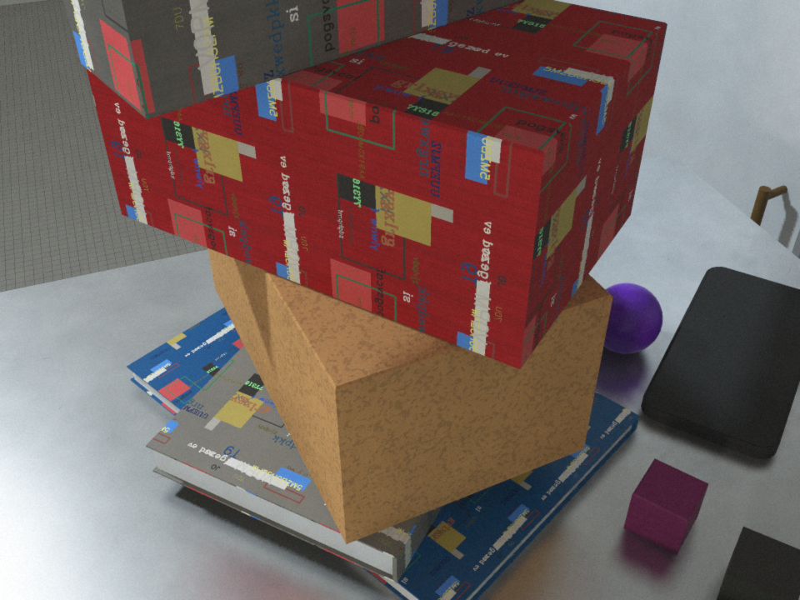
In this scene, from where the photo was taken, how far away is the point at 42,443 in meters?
0.450

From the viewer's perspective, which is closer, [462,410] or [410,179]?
[410,179]

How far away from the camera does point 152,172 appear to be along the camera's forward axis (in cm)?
36.4

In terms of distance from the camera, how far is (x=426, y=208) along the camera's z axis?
0.296 metres

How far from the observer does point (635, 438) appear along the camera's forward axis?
0.451 m

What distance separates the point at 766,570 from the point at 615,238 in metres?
0.275

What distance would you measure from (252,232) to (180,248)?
1638 mm

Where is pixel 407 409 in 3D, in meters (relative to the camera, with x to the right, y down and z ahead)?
(0.003, 0.041, 0.333)

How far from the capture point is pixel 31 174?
2178mm

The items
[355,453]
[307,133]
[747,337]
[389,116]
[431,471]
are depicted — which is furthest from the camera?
[747,337]

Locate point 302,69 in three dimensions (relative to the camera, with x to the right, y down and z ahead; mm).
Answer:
(-34, -79, 302)

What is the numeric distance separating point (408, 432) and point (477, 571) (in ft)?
0.264

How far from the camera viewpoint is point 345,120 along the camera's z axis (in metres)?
0.293

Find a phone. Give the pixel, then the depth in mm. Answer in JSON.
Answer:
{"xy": [732, 364], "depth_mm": 482}

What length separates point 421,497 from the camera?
37.1 cm

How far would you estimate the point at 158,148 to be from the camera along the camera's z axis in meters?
0.353

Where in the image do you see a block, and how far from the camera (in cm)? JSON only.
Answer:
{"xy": [665, 506], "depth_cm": 38.6}

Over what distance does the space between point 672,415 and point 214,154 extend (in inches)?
10.51

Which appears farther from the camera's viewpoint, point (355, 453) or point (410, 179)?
point (355, 453)
